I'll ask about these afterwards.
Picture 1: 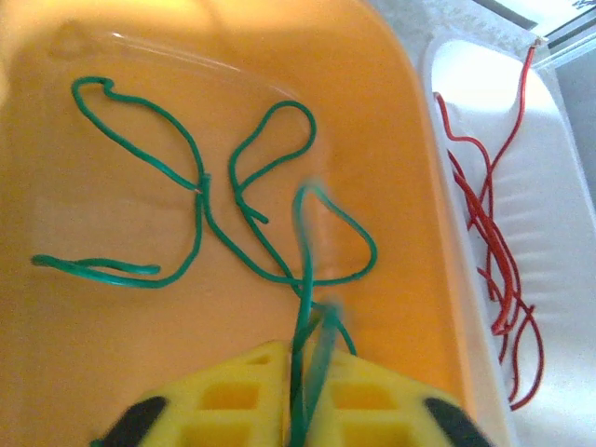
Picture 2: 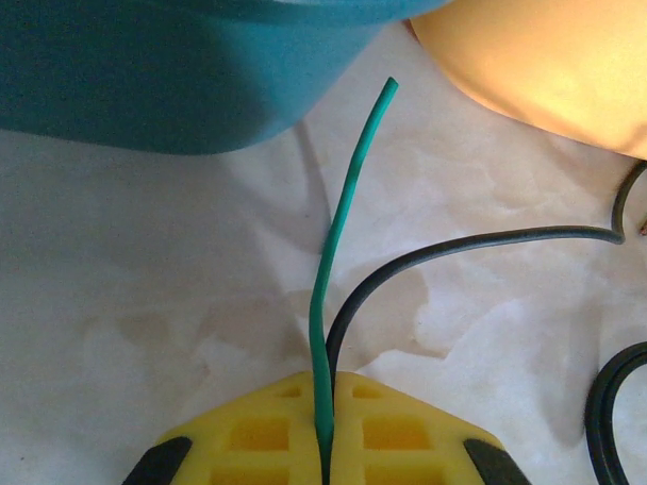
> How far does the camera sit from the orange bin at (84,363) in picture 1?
5.0 in
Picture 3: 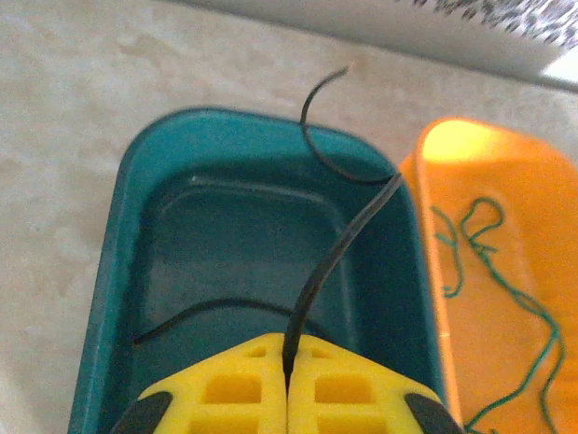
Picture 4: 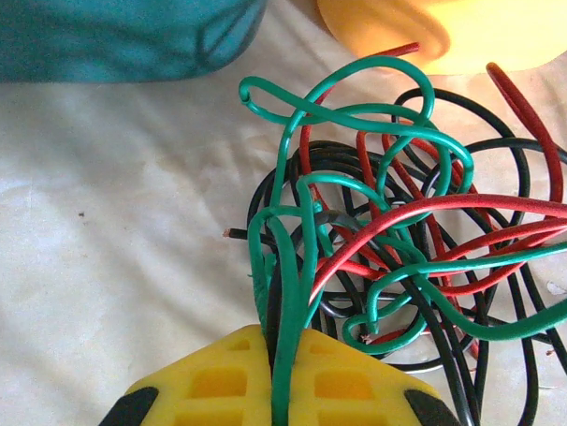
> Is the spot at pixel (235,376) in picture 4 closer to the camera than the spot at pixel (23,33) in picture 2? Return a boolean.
false
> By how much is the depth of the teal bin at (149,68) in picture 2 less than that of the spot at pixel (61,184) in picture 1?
3.0 in
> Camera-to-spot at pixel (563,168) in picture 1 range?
10.1 in
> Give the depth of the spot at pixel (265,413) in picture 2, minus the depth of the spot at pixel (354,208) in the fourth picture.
-3.1 in
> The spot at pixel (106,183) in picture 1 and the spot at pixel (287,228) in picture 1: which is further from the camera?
the spot at pixel (287,228) in picture 1
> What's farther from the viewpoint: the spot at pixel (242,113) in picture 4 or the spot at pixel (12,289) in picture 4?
the spot at pixel (242,113) in picture 4
